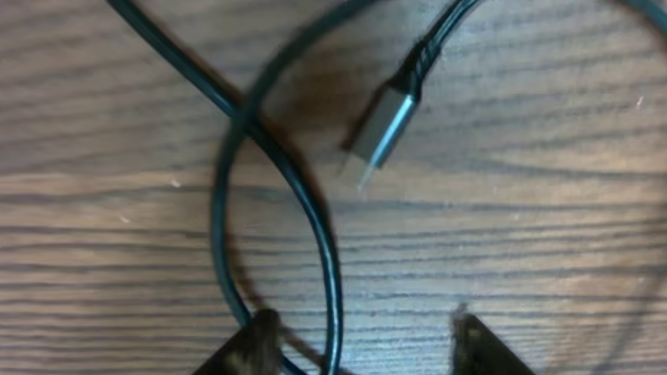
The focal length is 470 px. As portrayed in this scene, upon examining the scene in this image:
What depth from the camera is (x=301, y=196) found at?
0.138 m

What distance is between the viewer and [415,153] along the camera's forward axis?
13.4 cm

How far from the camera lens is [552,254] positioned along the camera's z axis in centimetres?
14.0

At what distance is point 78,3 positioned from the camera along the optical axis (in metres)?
0.129

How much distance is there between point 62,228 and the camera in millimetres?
146

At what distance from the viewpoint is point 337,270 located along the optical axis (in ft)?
0.475

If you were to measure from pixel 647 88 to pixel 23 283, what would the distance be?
0.195m

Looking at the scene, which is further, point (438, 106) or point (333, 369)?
point (333, 369)

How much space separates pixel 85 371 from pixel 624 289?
175 millimetres

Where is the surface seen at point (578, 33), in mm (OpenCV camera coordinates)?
(68, -43, 123)

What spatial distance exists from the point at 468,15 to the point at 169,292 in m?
0.121

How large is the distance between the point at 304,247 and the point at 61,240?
0.073 m

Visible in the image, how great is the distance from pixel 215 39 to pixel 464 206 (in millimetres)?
85

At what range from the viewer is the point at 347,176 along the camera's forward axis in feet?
0.451

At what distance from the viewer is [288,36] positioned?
128 mm

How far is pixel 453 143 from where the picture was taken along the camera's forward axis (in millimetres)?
133

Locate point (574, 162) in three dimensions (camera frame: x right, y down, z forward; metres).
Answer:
(0.071, -0.007, 0.132)

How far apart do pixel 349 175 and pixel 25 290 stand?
0.107 metres

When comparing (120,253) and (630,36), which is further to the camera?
(120,253)

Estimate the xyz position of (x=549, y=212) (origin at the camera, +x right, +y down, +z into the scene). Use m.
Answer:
(0.066, 0.008, 0.137)
